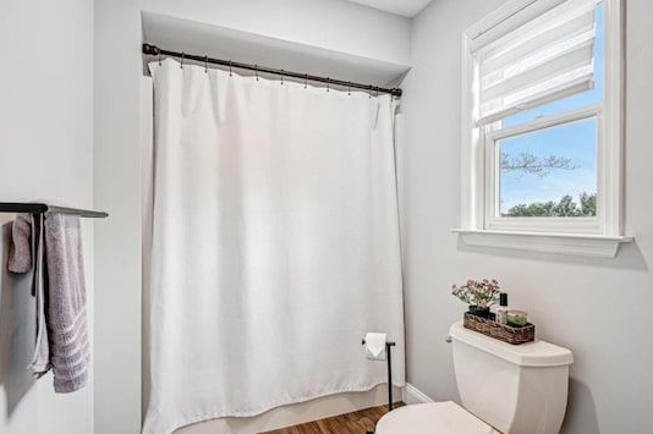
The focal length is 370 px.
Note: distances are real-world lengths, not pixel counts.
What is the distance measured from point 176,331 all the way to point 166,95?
1.19 metres

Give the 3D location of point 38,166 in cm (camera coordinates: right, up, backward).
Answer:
(-83, 15, -106)

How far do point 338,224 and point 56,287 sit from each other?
1.52 metres

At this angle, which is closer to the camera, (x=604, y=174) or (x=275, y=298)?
(x=604, y=174)

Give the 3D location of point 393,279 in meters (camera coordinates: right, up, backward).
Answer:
(0.42, -0.39, -2.34)

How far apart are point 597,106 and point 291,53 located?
1526mm

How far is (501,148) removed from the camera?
1806mm

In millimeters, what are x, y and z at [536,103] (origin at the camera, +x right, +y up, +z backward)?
(893, 486, -1534)

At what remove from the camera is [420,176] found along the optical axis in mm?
2244

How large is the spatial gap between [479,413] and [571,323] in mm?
507

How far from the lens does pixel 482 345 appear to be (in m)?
1.48

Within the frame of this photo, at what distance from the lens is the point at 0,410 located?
0.86 metres

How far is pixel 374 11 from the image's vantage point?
2.19 metres

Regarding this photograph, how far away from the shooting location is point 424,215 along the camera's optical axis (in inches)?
86.9

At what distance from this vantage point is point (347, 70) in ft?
7.68

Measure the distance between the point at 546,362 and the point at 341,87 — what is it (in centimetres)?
188

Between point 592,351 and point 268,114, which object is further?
point 268,114

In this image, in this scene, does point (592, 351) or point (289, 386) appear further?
point (289, 386)

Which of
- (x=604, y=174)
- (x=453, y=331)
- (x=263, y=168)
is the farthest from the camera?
(x=263, y=168)

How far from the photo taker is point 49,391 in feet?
3.83

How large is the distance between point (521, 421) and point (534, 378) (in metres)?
0.17

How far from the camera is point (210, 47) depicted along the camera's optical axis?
202 centimetres

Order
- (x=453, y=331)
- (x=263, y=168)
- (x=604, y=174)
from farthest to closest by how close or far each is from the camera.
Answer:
1. (x=263, y=168)
2. (x=453, y=331)
3. (x=604, y=174)
